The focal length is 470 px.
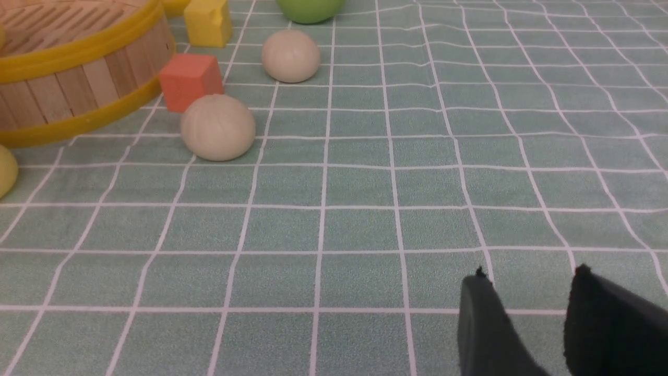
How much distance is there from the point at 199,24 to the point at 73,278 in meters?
0.283

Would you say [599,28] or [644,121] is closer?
[644,121]

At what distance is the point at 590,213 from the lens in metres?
0.294

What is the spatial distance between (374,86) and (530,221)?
0.197m

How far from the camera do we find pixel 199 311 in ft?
0.835

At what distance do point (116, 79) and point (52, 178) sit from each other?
0.297ft

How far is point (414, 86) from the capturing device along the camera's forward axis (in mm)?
415

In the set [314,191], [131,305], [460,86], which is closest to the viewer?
[131,305]

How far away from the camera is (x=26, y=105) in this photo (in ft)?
1.117

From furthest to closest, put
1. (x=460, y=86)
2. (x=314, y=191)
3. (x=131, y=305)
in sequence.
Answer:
(x=460, y=86)
(x=314, y=191)
(x=131, y=305)

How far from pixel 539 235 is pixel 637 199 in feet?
0.243

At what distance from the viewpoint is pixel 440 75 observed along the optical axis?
16.66 inches

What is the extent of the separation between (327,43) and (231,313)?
0.319 metres

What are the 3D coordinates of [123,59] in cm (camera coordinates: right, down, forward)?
(-17.0, -10.6, 36.7)

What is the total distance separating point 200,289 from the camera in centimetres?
26.5

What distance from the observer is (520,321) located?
0.244 metres

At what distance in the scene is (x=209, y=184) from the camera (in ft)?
1.075

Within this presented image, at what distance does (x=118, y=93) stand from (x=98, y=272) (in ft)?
0.540

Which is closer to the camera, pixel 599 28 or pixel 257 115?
pixel 257 115

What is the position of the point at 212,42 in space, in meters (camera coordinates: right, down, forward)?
(-0.131, -0.153, 0.471)

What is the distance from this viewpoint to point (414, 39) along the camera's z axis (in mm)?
484

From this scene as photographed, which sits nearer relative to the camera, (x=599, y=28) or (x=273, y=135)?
(x=273, y=135)

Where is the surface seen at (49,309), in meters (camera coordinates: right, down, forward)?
(-0.159, 0.061, 0.256)
